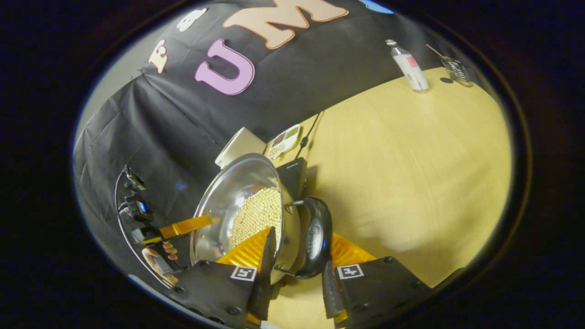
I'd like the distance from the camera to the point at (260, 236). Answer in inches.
Around 4.5 inches
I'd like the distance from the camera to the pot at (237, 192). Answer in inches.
Around 12.8 inches
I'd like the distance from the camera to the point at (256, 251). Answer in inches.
Around 3.6 inches
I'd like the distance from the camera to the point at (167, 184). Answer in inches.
Around 23.2 inches
